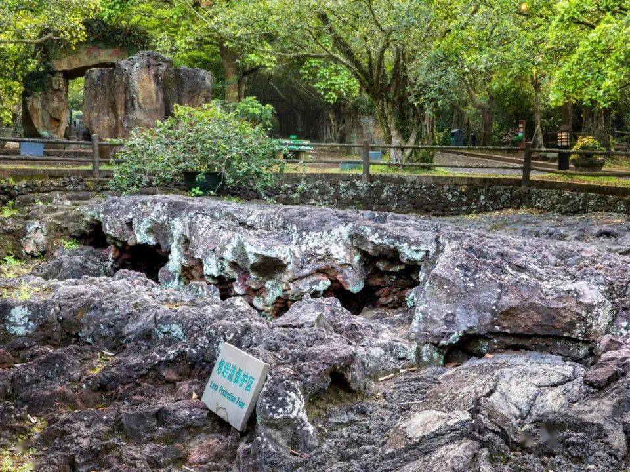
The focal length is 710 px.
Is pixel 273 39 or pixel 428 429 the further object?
pixel 273 39

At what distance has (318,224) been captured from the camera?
8477mm

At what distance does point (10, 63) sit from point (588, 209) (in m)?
21.1

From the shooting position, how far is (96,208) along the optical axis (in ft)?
37.1

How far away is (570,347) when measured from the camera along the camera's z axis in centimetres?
594

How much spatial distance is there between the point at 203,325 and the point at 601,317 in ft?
10.7

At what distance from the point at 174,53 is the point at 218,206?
1569 centimetres

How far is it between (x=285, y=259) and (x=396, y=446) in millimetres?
4494

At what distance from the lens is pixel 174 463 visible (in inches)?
174

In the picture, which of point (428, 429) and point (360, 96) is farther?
point (360, 96)

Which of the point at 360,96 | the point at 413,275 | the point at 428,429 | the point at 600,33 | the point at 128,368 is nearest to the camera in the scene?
the point at 428,429

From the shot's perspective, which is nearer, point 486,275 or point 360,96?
point 486,275

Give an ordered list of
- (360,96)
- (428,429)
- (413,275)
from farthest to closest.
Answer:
(360,96), (413,275), (428,429)

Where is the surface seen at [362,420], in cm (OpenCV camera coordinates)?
(32, 123, 473)

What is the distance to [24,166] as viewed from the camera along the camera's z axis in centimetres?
1651

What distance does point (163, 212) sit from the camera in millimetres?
10111

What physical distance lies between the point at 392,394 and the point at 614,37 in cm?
686

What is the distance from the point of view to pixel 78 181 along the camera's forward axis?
16219mm

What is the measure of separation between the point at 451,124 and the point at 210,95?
51.4ft

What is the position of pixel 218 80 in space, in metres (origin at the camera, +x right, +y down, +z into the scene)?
(-3.74, -6.02, 27.44)

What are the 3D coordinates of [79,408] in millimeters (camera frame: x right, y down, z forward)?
(-1674, 1227, 5038)

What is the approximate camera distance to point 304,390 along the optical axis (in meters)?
4.67

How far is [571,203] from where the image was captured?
1465 cm
